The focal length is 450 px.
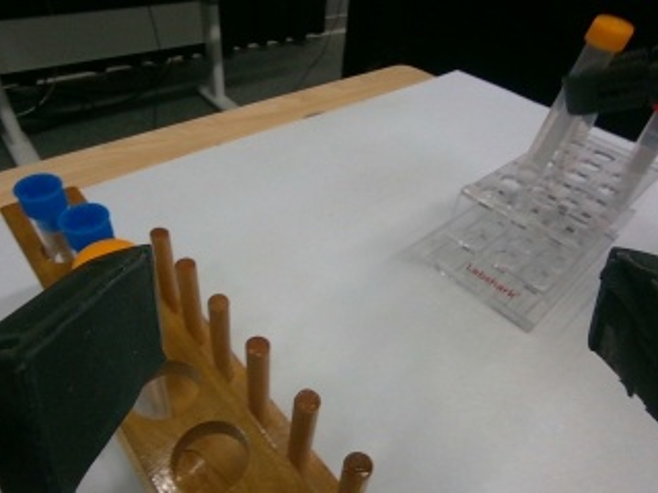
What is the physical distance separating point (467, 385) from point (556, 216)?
0.386 feet

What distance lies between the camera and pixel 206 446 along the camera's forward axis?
144mm

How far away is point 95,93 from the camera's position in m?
1.863

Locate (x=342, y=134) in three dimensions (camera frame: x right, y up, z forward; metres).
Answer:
(0.014, 0.120, 0.479)

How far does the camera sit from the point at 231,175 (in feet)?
1.317

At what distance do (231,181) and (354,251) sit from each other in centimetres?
13.3

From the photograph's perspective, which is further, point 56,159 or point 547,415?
point 56,159

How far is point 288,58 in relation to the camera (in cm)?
235.1

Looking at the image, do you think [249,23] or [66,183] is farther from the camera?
[249,23]

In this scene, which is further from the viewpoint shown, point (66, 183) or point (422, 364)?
point (66, 183)

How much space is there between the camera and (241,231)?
0.347 meters

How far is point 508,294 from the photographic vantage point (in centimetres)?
29.7

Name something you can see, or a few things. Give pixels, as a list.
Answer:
- clear rack (545,237)

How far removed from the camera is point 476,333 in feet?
0.950

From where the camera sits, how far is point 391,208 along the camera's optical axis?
38.5 cm

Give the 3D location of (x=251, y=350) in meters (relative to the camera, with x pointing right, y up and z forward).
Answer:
(-0.031, -0.042, 0.180)

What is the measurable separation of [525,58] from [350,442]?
3.460ft

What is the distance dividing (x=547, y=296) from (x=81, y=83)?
2.144 metres
